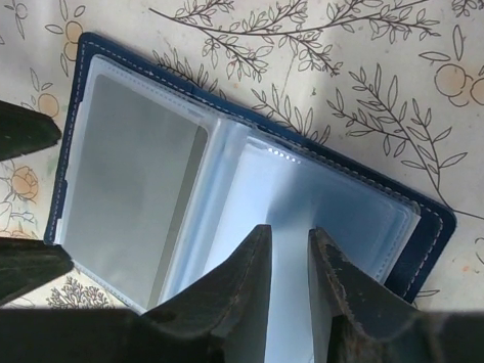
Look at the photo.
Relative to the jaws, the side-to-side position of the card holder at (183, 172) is 3.9 centimeters left.
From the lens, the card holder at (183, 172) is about 16.2 centimeters away.
